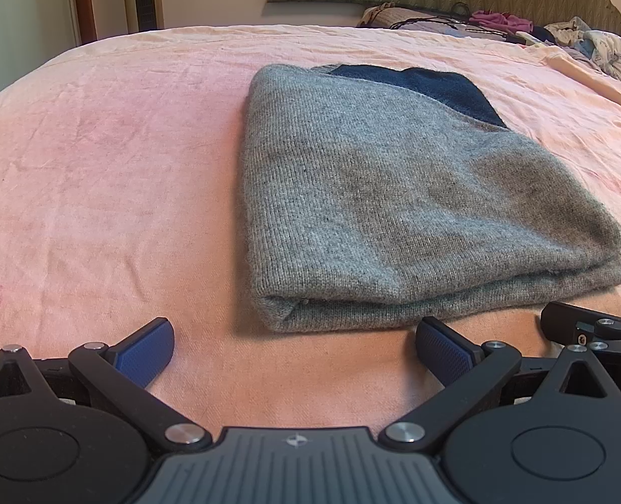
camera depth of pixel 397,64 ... 440 mm.
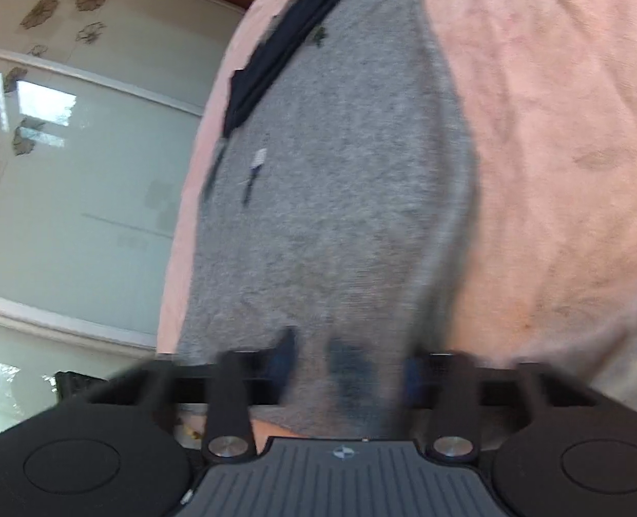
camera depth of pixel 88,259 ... 861 mm.
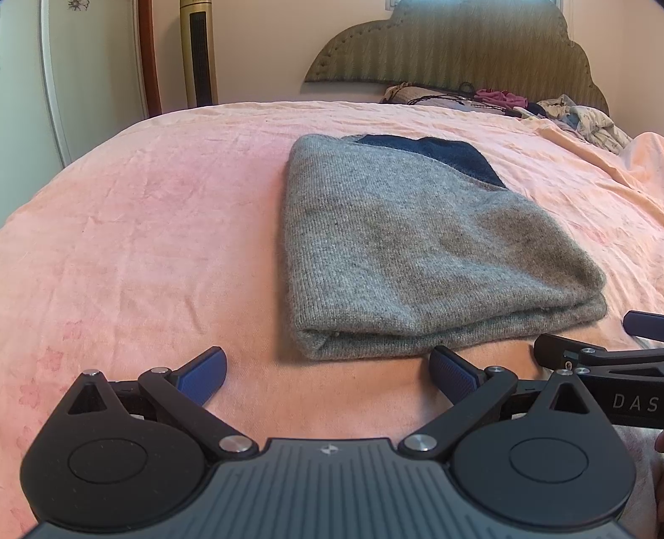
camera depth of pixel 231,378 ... 133 mm.
